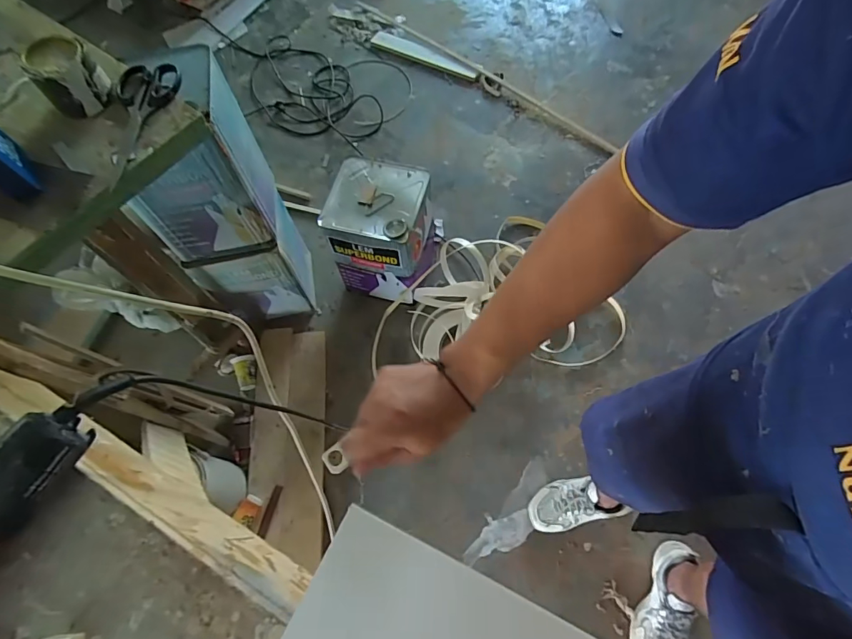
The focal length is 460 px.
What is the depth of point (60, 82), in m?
0.53
